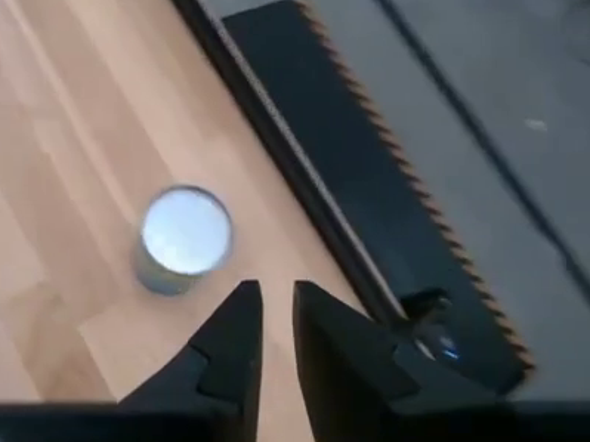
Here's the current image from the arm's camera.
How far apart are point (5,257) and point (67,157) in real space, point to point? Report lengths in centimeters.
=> About 10.6 centimeters
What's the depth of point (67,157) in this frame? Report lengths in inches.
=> About 16.5 inches
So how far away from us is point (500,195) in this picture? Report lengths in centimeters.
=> About 167.3 centimeters
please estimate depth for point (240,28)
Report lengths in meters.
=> About 0.651 meters
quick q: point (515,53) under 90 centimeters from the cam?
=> No
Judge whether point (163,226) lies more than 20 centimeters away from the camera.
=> Yes
